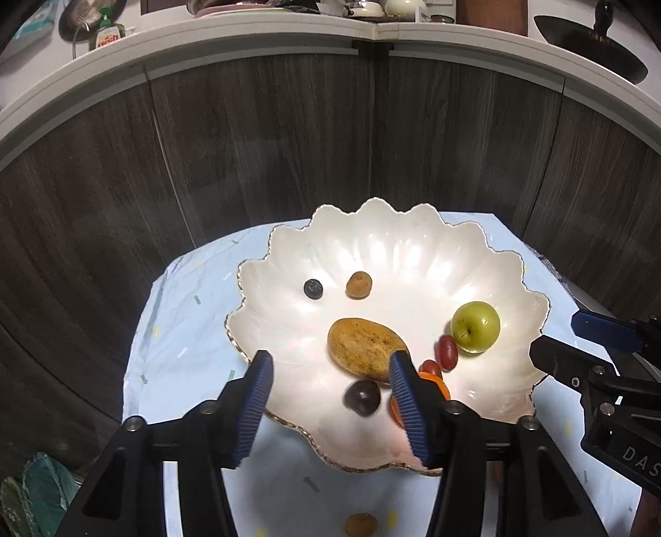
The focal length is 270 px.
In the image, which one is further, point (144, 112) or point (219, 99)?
point (219, 99)

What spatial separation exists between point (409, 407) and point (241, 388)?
59 mm

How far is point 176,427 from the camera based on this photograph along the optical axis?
64mm

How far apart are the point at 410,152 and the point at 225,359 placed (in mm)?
517

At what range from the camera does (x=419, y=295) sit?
0.927ft

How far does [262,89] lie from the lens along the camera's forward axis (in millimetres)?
350

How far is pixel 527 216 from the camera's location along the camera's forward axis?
381mm

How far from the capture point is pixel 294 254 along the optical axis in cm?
27.7

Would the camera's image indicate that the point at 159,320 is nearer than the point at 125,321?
Yes

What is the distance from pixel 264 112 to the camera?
377mm

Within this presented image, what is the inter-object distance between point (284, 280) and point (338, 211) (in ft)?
0.336

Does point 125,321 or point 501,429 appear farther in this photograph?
point 125,321

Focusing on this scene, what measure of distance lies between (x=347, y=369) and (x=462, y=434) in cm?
15.1

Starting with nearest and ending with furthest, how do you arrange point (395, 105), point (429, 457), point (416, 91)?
point (429, 457), point (416, 91), point (395, 105)

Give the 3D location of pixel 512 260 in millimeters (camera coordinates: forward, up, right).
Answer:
(236, 12, 191)

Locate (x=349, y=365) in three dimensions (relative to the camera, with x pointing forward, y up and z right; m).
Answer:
(0.199, -0.075, 0.015)

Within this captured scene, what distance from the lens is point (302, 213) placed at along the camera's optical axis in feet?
1.817

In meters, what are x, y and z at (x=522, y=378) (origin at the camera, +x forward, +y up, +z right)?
(0.162, -0.085, 0.154)

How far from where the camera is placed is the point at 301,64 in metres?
0.362

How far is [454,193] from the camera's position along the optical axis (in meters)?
0.488

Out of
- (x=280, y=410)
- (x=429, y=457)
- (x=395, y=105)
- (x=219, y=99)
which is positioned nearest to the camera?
(x=429, y=457)

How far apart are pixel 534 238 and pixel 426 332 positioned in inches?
13.17

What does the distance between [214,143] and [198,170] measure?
48 mm
